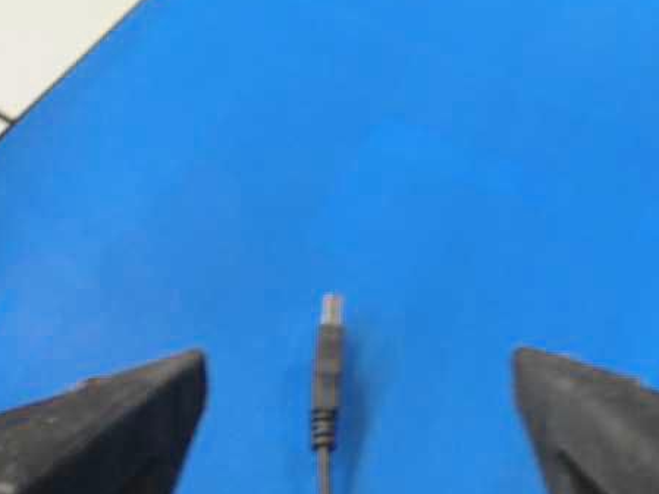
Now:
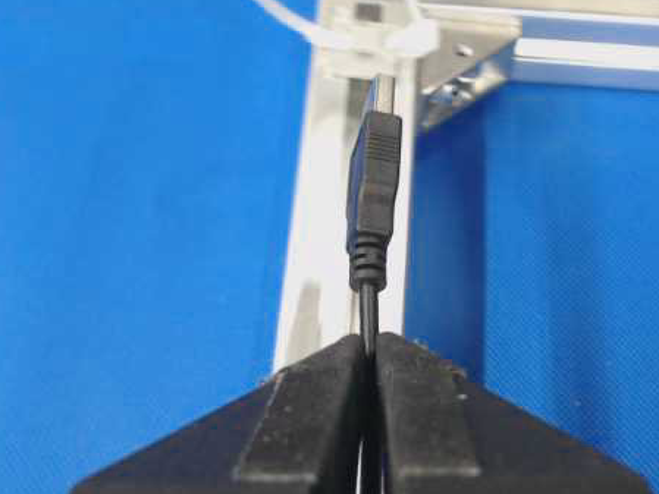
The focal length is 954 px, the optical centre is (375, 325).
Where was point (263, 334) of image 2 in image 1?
out of view
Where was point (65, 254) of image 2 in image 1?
hidden
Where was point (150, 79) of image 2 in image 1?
[656, 257]
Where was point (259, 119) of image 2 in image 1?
out of view
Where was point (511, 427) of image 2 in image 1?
on the gripper
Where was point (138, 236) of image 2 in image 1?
hidden
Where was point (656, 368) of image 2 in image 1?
out of view
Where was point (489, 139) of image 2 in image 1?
out of view
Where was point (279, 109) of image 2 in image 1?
out of view
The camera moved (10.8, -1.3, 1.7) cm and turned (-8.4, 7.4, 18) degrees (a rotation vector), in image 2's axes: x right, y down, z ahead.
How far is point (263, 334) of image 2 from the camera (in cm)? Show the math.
Match in image 1: out of view, so can't triangulate
Depth ≈ 26.1 cm
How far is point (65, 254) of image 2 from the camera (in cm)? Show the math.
Match in image 1: hidden, so can't triangulate
Depth ≈ 27.3 cm
